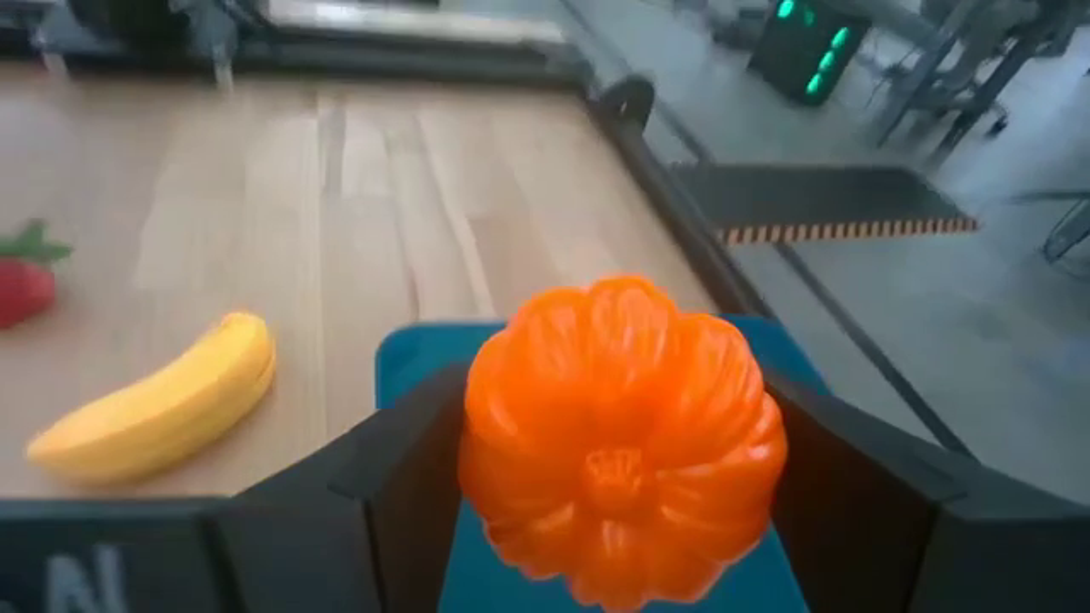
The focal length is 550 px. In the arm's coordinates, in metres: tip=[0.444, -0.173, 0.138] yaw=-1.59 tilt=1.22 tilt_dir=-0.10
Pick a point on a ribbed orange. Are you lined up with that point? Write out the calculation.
Ribbed orange: pixel (622, 433)
Spot straight below the gripper: (598, 398)
Error right in the image ≈ -0.004 m
Error up in the image ≈ -0.021 m
Image right, in the arm's axes = (cos(yaw), sin(yaw)) = (cos(-1.59), sin(-1.59)) = (-0.019, -1.000)
Image up, in the arm's axes = (-sin(yaw), cos(yaw)) = (1.000, -0.019)
Move = error right × image right + error up × image up = -0.004 × (-0.019, -1.000) + (-0.021) × (1.000, -0.019) = (-0.021, 0.004) m
New position = tip + move = (0.444, -0.173) + (-0.021, 0.004) = (0.423, -0.169) m
Length of the move = √((-0.021)² + 0.004²) = 0.021 m
Lined up (within 0.02 m)? 0.021 ≥ 0.02, so no
